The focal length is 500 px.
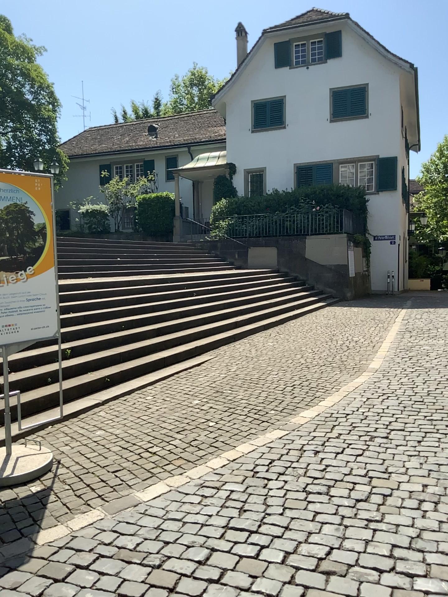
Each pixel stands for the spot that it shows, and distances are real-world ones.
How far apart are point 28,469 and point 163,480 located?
1007 millimetres

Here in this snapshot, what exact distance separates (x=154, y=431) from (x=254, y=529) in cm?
176

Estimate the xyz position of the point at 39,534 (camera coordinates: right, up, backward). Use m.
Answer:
(-1.10, -1.41, -2.96)

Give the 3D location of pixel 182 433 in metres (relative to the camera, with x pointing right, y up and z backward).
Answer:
(-0.38, -1.22, -4.43)

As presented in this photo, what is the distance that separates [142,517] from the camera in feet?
10.2

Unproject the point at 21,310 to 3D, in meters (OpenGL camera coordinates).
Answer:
(-1.59, -0.10, -3.87)

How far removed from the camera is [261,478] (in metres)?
3.60

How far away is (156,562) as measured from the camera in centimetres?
261

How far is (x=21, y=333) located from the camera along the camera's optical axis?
12.8ft

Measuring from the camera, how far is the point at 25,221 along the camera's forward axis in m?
3.87

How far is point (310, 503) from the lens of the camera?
318cm

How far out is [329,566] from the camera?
253cm

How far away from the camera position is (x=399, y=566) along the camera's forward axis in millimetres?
2492

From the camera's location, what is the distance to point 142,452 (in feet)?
13.4
